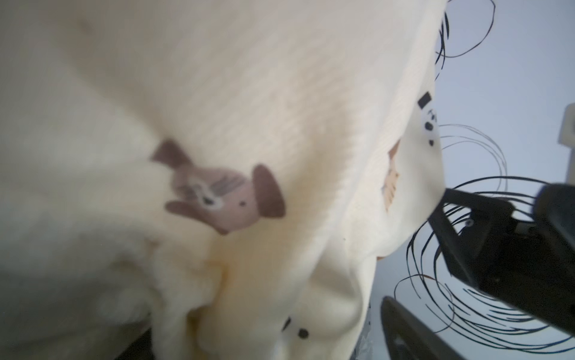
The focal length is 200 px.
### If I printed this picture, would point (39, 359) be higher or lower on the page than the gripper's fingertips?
Lower.

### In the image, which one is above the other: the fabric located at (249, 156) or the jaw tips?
The fabric located at (249, 156).

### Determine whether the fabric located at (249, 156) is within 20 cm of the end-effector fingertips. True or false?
True.

